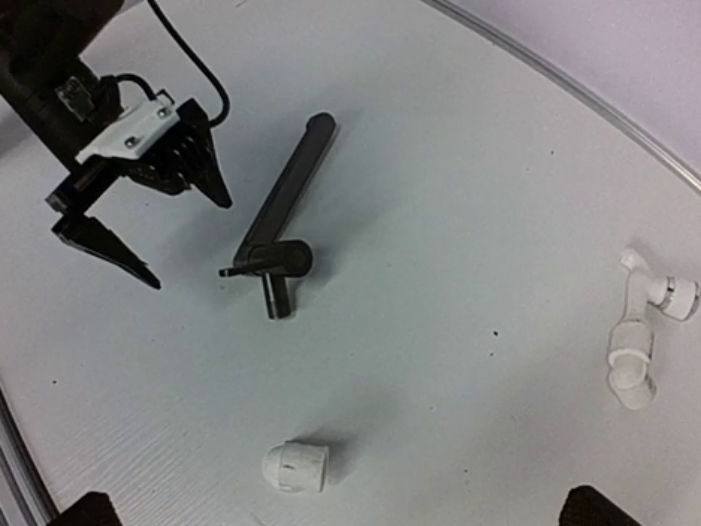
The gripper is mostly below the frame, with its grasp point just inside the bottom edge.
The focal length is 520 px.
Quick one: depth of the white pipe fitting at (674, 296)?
~39.6 centimeters.
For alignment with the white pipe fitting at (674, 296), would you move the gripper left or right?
Right.
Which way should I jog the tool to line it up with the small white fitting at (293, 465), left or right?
Left.
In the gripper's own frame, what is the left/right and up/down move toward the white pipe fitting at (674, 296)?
Right 29.8 centimeters, then down 11.5 centimeters.
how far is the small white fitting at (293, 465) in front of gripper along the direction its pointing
~17.4 centimeters.
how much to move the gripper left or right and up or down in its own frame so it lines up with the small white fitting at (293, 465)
Left 3.4 centimeters, then down 18.1 centimeters.
